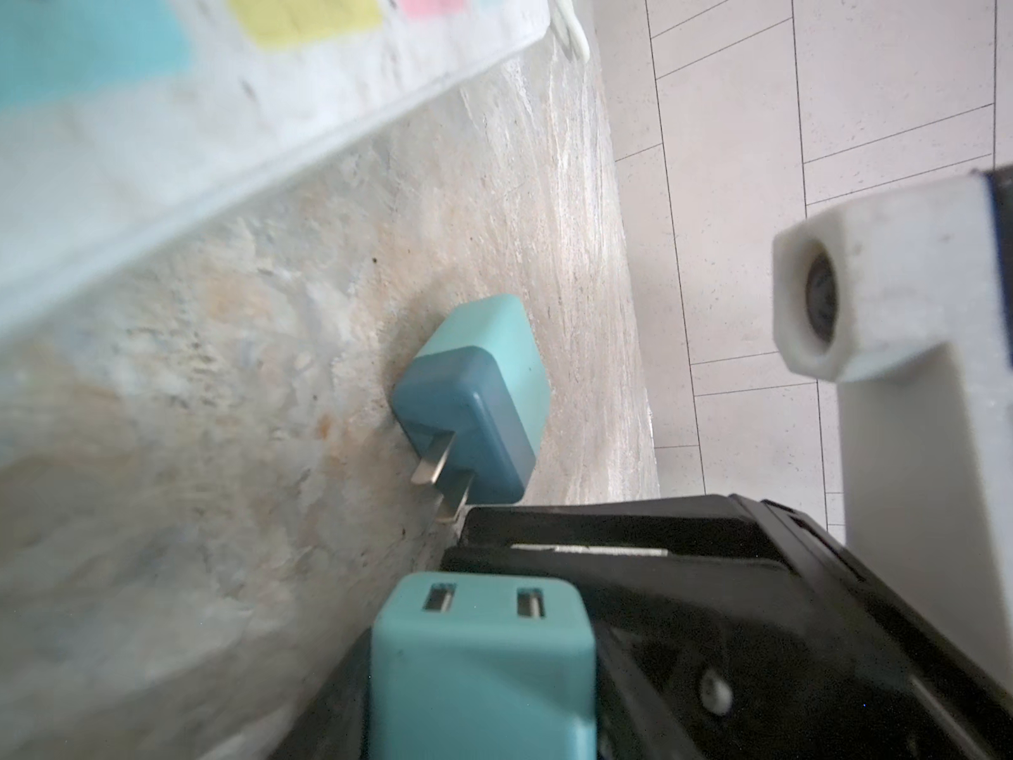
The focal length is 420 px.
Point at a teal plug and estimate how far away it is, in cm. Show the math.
Pixel: (482, 664)
Opposite edges: (370, 665), (595, 665)
Span in pixels = 595 - 370 = 225 px
Actual span: about 3.9 cm
Distance = focal length * actual span / span in pixels = 420 * 3.9 / 225 = 7.3 cm
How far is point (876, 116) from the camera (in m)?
0.391
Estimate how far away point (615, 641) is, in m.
0.084
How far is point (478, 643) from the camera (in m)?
0.072
